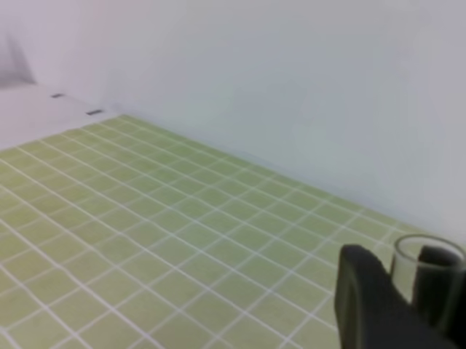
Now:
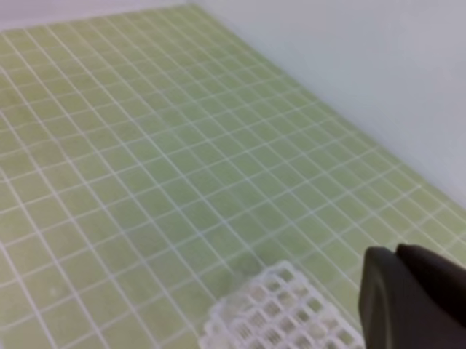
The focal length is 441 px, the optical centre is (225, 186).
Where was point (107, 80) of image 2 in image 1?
[23, 221]
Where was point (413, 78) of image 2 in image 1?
[421, 128]
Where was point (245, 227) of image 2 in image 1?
out of view
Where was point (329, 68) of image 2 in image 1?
[307, 145]
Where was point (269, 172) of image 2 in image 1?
[275, 295]
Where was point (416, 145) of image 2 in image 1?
[450, 211]
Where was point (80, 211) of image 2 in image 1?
out of view
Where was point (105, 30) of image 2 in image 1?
[21, 162]
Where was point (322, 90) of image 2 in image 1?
[305, 173]
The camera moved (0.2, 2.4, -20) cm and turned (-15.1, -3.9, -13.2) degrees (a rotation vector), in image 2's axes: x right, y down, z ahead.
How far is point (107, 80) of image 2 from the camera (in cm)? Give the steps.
Same point in image 1: (23, 221)
Lens distortion: small
With the camera's turn undone = (23, 221) rotated by (15.1, 3.9, 13.2) degrees = (64, 61)
Shift in x = 64 - 107 = -43 px
Pixels from centre = 64 - 225 = -161 px
Depth = (focal length · move right - pixels from centre · move ahead) / shift = (441 · 0.2 - (-161) · (-20)) / (-43) = (88.2 - 3220) / (-43) = -3131.8 / (-43) = 72.8 cm
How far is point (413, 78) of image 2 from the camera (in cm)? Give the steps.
Same point in image 1: (421, 128)
Lens distortion: small
With the camera's turn undone = (421, 128) rotated by (15.1, 3.9, 13.2) degrees = (494, 56)
Shift in x = 494 - 413 = 81 px
Pixels from centre = 494 - 225 = 269 px
Depth = (focal length · move right - pixels from centre · move ahead) / shift = (441 · 0.2 - 269 · (-20)) / 81 = (88.2 - (-5380)) / 81 = 5468.2 / 81 = 67.5 cm
